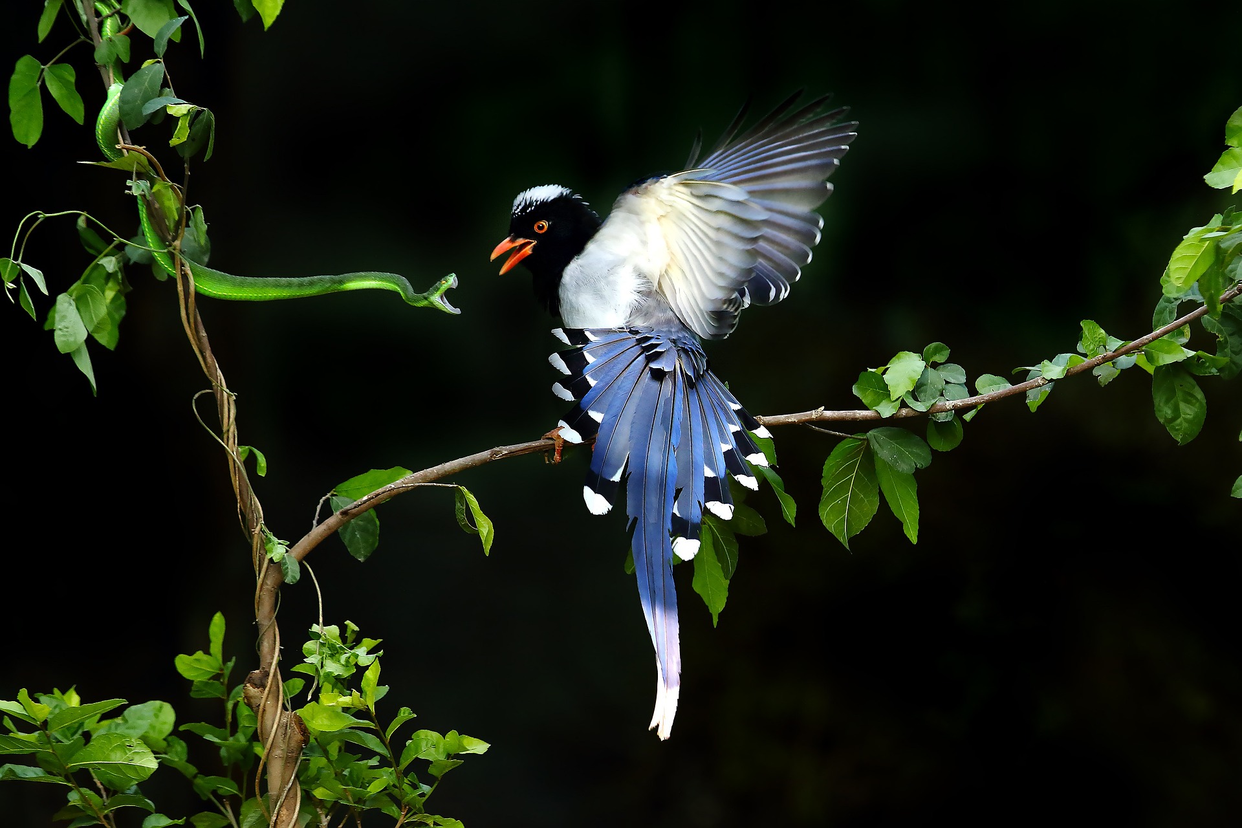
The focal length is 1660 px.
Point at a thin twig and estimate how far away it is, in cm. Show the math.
Location: (792, 417)
Edge pixels: (292, 552), (1239, 291)
Apparent span = sqrt((1239 - 292)^2 + (552 - 291)^2) = 982 px
Real span: about 55.8 cm
Distance = focal length * real span / apparent span = 1660 * 55.8 / 982 = 94.3 cm
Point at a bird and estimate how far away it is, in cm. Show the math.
Location: (665, 329)
Edge pixels: (650, 726), (744, 106)
Apparent span = sqrt((744 - 650)^2 + (726 - 106)^2) = 627 px
Real span: about 42.0 cm
Distance = focal length * real span / apparent span = 1660 * 42.0 / 627 = 111.2 cm
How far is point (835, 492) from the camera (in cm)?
101.1
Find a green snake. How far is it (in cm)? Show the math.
Location: (239, 282)
Edge pixels: (94, 136), (460, 312)
Apparent span = sqrt((460 - 94)^2 + (312 - 136)^2) = 406 px
Real span: about 23.2 cm
Distance = focal length * real span / apparent span = 1660 * 23.2 / 406 = 94.9 cm
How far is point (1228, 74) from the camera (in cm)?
147.2
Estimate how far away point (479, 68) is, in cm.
152.0
